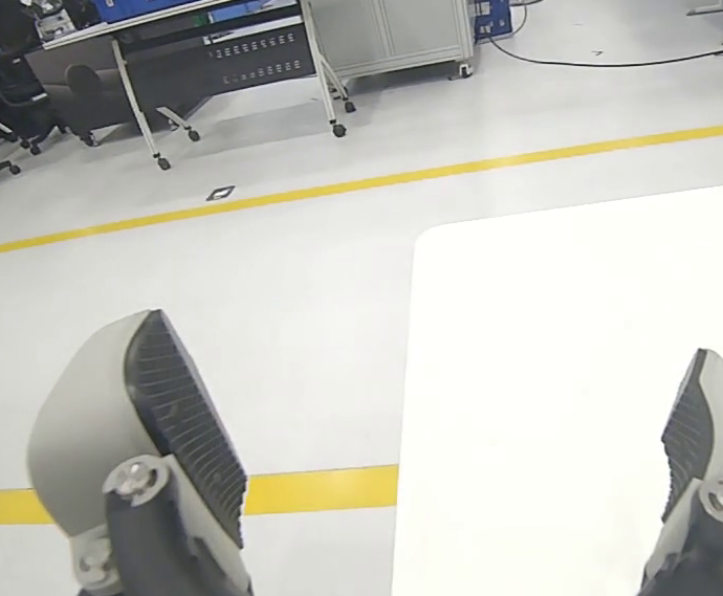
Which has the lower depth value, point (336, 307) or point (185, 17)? point (336, 307)
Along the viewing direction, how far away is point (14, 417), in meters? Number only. 1.66
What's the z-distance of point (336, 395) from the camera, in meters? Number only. 1.33
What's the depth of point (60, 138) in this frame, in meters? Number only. 3.81
